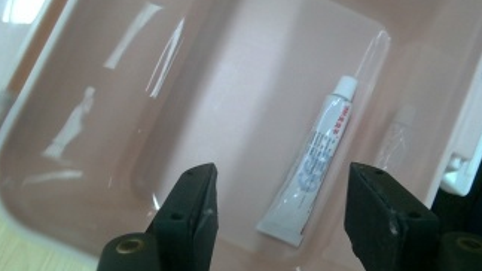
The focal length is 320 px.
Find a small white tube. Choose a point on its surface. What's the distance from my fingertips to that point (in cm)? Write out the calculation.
Where the fingertips would meet: at (279, 189), depth ≈ 11.4 cm
Small white tube: at (316, 163), depth ≈ 24.2 cm
Ahead = object depth - fingertip depth = 24.2 - 11.4 = 12.8 cm
Right of the fingertips ≈ 3.9 cm
Down from the fingertips ≈ -1.2 cm
Straight-line distance = √(ahead² + right² + down²) = √(12.8² + 3.9² + (-1.2)²) = 13.4 cm
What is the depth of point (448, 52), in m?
0.16
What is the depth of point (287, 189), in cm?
24.3
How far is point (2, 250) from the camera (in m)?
0.24
